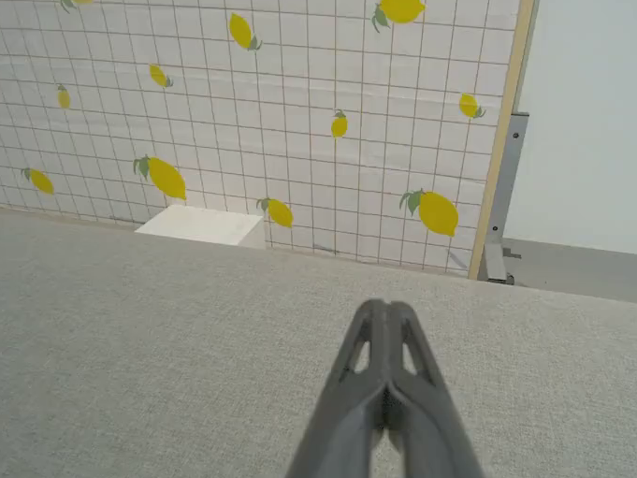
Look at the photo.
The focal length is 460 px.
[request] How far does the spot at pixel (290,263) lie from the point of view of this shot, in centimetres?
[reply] 45 cm
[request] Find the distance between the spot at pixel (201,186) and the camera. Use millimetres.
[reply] 1050 mm
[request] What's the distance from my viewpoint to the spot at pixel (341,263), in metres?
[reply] 0.46 m
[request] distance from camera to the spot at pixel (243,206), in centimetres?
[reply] 104 cm
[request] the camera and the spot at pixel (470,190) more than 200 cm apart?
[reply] no
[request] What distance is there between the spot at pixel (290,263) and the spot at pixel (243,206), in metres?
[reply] 0.61 m
